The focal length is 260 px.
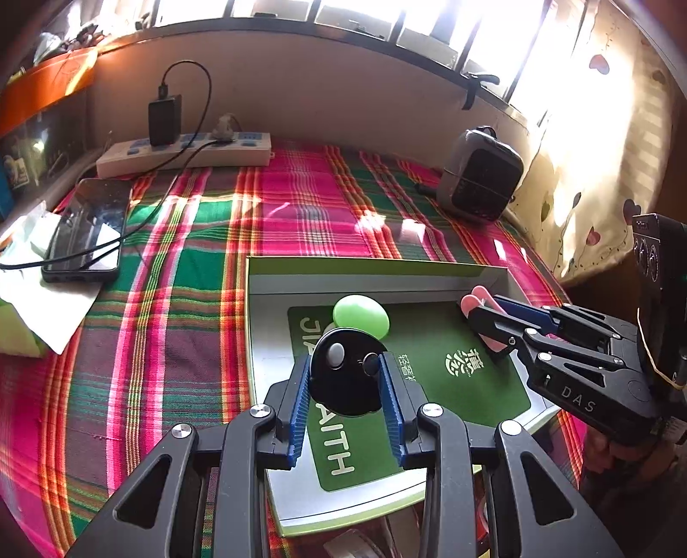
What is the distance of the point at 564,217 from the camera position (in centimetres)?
42.4

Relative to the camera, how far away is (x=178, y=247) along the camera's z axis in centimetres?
18.4

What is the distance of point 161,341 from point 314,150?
0.369 meters

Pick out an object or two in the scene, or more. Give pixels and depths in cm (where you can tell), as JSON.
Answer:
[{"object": "shallow green-rimmed box", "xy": [378, 267], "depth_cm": 18.6}, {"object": "phone", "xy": [86, 232]}, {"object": "black round disc", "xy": [344, 389], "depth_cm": 11.2}, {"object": "green-capped knob", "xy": [361, 316], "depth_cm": 14.8}]

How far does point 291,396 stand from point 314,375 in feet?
0.088

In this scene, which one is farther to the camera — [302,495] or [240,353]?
[240,353]

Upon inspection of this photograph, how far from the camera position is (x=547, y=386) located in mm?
92

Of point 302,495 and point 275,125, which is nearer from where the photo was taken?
point 302,495

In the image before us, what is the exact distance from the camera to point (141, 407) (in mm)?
107

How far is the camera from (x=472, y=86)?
34.6cm

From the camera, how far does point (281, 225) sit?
0.233 m

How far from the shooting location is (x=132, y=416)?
101 mm

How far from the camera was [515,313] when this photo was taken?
6.50 inches

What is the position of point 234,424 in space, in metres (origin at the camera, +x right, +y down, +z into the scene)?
(-0.033, 0.040, 0.068)

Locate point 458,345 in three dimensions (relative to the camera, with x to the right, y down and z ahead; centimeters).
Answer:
(9.4, 4.4, 19.6)

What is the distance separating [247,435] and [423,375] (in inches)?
5.37

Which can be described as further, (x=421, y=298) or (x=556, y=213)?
(x=556, y=213)

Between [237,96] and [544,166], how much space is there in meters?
0.648
